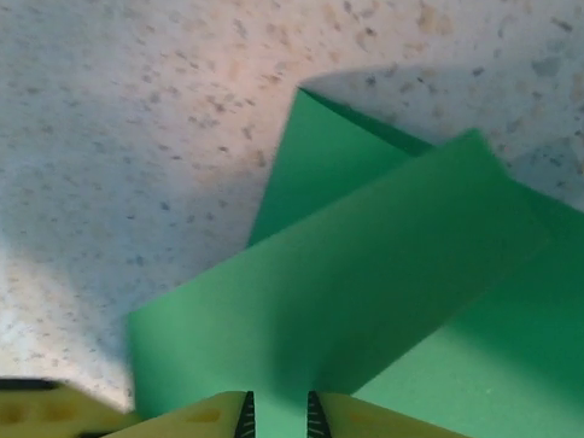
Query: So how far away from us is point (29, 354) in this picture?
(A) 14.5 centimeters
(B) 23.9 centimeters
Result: B
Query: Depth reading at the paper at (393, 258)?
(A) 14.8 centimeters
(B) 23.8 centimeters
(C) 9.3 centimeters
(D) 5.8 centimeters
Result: C
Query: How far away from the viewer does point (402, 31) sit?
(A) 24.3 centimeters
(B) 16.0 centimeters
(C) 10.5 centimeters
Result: C
